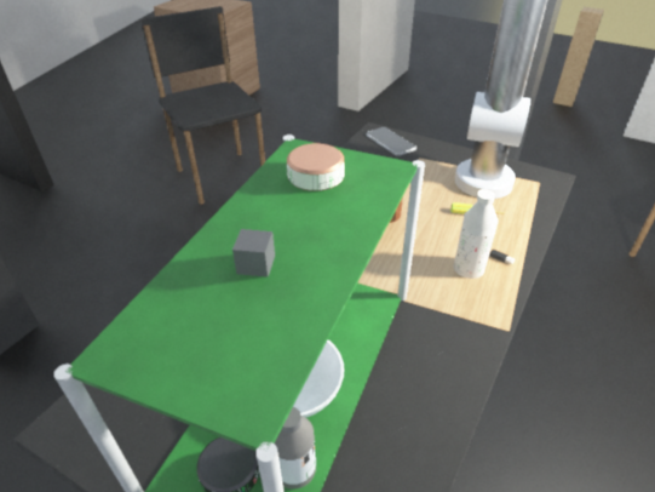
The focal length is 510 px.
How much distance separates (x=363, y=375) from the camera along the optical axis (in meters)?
0.853

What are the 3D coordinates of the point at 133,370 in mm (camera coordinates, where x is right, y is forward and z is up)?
(-194, 509, -125)

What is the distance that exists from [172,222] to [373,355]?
2021 mm

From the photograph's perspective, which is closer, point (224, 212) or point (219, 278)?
point (219, 278)

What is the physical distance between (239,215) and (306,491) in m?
0.398

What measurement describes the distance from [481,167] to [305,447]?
84.3 centimetres

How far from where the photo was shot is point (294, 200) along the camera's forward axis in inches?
28.81

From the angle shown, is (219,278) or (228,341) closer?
(228,341)

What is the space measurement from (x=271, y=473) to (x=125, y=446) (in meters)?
0.422

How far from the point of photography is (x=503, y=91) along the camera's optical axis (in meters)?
1.112

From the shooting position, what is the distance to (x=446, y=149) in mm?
1443

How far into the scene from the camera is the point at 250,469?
0.694m

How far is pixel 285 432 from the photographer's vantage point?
638 millimetres

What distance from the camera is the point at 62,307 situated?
2.216 meters

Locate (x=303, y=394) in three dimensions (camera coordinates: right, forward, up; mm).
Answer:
(-39, 821, -241)

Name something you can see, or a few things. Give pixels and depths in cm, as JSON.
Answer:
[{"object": "phone", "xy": [391, 141], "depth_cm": 146.6}, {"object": "can", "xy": [227, 469], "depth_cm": 69.5}, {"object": "bottle", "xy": [476, 236], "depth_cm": 97.2}]

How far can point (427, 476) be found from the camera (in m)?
0.726
